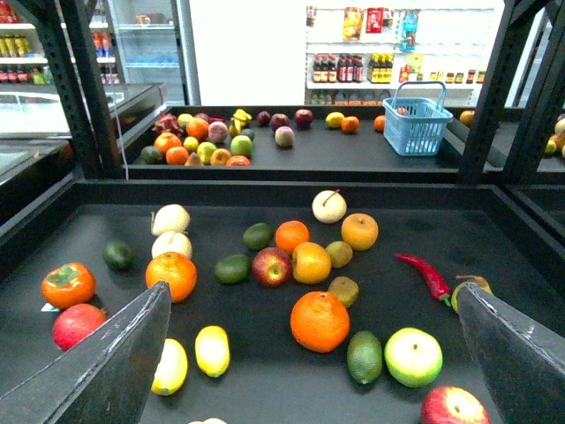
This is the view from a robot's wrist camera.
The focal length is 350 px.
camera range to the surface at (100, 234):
89.1 cm
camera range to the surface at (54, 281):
64.4 cm
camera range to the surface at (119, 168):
102.7 cm
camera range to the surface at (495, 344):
8.5 cm
